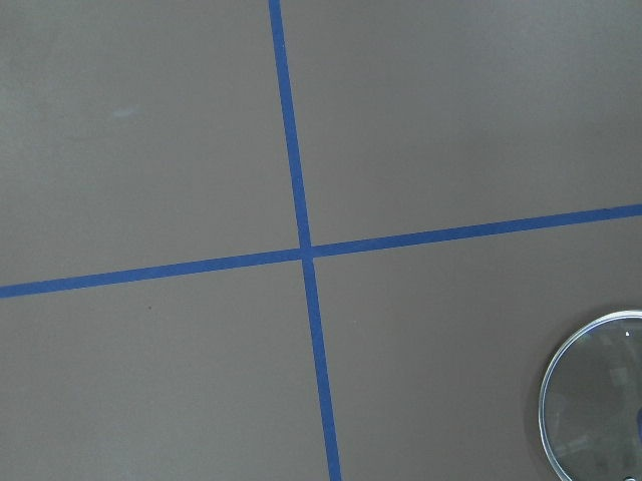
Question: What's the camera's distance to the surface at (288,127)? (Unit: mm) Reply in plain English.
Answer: Looking through the camera, the surface at (288,127) is about 412 mm away.

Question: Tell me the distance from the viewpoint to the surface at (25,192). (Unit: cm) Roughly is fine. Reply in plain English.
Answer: The distance from the camera to the surface at (25,192) is 41 cm.

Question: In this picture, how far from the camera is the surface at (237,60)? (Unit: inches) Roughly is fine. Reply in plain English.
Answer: Seen from the camera, the surface at (237,60) lies at a depth of 16 in.

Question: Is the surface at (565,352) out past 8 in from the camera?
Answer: yes

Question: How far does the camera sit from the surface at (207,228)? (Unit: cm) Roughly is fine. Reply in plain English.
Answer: The surface at (207,228) appears at a camera distance of 41 cm.

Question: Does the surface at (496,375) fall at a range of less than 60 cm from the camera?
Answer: yes

